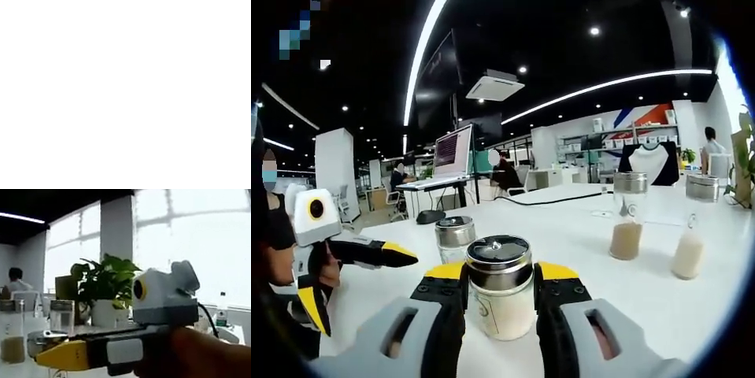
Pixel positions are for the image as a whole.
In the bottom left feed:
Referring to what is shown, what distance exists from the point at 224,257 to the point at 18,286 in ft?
8.798

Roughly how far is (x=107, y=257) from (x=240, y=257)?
69.50 inches

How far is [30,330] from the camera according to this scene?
0.689 meters

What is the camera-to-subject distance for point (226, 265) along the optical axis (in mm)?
2119

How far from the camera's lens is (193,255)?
93.52 inches

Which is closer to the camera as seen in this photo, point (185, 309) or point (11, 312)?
point (185, 309)

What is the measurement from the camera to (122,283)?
952mm

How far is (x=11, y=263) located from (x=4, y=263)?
9.68 inches

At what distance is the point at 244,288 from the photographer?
196.8cm

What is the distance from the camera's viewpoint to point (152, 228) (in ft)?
9.039

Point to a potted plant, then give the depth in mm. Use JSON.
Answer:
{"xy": [105, 284], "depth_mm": 954}

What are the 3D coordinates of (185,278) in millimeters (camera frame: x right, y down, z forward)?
(67, -8, 214)

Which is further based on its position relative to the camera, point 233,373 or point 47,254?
point 47,254

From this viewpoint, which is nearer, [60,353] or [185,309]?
[60,353]

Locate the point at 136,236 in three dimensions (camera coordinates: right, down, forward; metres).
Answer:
(0.172, -0.683, 2.887)

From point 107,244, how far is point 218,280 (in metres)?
1.755

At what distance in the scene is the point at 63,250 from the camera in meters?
3.881

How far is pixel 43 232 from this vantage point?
4.356 m
